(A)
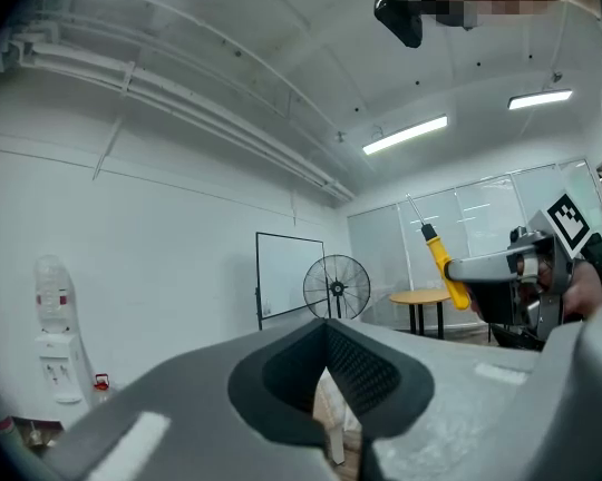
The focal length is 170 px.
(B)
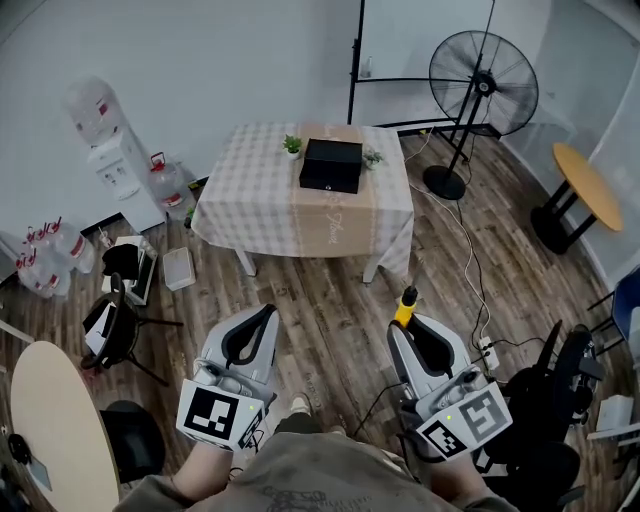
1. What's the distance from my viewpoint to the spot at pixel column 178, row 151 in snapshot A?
1.2 m
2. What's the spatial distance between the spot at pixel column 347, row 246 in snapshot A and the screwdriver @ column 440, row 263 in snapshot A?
3.0 m
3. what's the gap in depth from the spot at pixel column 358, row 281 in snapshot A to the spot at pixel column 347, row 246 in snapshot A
1.2 m
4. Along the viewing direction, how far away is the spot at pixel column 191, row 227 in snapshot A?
1.3 m
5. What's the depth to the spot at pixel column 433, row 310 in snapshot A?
2.0 m
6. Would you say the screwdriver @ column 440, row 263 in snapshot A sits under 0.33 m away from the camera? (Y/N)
Y
